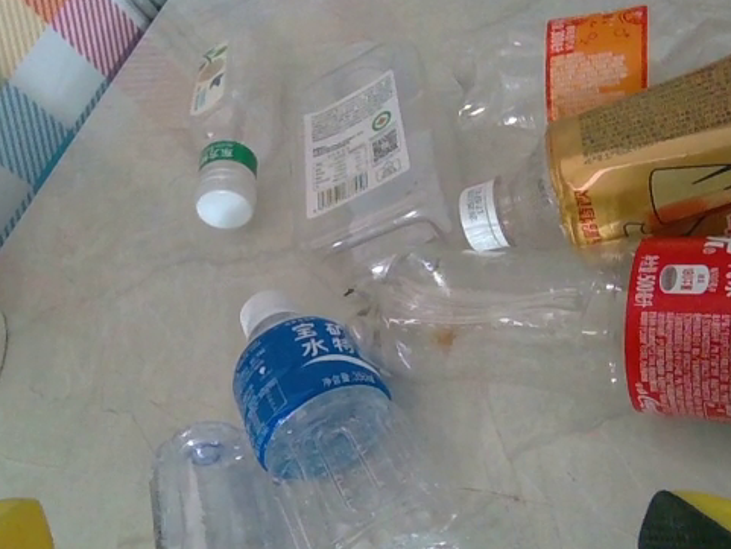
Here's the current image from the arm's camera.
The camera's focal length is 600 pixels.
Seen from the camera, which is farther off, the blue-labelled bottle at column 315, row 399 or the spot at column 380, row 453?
The spot at column 380, row 453.
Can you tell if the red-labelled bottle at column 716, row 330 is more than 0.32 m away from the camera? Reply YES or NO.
NO.
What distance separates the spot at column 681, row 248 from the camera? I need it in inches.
7.7 in.
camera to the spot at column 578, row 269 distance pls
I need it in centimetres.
22.7 cm.
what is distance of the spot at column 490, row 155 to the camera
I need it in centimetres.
29.8 cm.
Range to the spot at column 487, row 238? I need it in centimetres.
26.9 cm.
